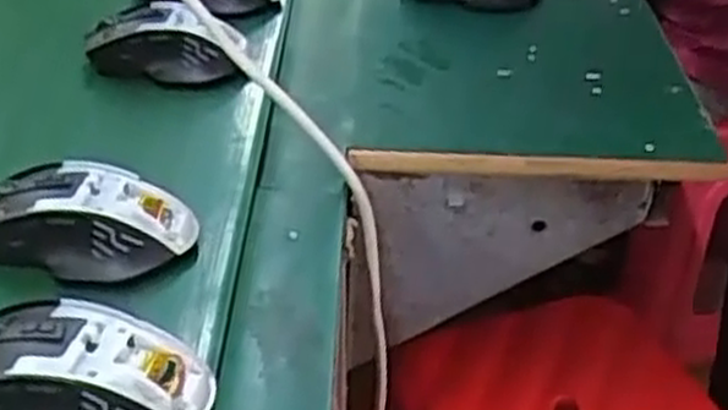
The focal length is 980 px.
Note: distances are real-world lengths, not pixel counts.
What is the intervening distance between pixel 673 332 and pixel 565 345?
493mm

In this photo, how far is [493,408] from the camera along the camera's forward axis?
0.866 m

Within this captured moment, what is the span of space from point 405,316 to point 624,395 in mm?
285

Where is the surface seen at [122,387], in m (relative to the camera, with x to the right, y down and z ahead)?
(-0.100, 0.076, 0.420)

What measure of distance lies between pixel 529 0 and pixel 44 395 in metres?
0.540

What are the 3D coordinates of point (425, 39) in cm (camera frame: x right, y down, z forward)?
(4.7, -12.6, 74.8)

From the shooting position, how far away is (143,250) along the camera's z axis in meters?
0.522

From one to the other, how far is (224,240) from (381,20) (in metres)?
0.284

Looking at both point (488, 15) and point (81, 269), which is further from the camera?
point (488, 15)

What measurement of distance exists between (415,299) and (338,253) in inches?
6.64

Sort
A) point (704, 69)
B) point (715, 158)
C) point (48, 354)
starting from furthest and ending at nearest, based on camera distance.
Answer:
point (704, 69), point (715, 158), point (48, 354)

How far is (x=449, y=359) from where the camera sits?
0.910 meters

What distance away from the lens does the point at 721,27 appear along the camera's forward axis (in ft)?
3.645

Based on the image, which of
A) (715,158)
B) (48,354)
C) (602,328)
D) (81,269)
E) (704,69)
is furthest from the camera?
(704,69)

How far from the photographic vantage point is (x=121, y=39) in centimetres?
68.9

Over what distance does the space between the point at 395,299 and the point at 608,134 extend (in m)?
0.188

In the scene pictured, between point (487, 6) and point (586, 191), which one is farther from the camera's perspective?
point (487, 6)

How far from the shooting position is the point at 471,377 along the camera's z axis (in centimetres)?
89.1

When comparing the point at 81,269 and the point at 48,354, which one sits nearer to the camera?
the point at 48,354

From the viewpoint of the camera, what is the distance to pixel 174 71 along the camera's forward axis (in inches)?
27.48

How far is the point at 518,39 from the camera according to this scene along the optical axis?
75.7 cm

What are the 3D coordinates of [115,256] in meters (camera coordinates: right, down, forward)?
(-0.128, 0.026, 0.521)

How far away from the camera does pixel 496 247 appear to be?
0.674m
